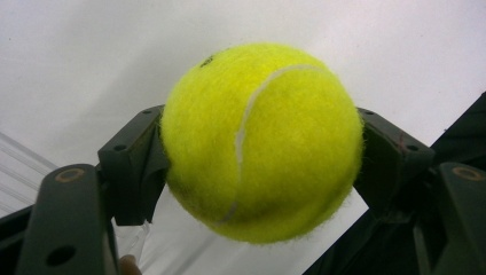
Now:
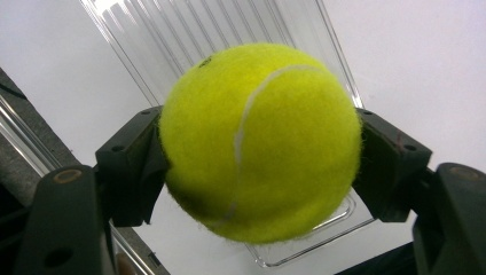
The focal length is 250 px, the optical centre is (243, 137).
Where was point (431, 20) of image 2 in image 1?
[150, 14]
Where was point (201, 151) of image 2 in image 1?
moved
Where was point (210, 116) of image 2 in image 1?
moved
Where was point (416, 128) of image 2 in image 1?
hidden
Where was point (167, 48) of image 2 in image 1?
out of view
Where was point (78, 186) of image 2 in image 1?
on the gripper
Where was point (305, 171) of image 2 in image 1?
moved
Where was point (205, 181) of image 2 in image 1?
moved
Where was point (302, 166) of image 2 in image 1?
moved
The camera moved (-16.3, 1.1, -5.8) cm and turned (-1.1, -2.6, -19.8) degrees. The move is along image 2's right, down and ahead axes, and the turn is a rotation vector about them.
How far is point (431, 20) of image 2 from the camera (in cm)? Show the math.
Same point in image 1: (150, 14)
Lens distortion: small
With the camera's turn undone = (150, 14) rotated by (1.1, 2.6, 19.8) degrees = (209, -13)
Disparity in x = 209 - 431 = -222 px
Pixels from centre = 209 - 243 = -34 px
Depth = (focal length × move right - pixels from centre × move ahead) / disparity = (250 × (-16.3) - (-34) × (-5.8)) / (-222) = (-4075 - 197.2) / (-222) = -4272.2 / (-222) = 19.2 cm
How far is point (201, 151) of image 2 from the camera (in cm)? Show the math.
Same point in image 1: it moved, so can't triangulate
Estimated depth ≈ 7.5 cm
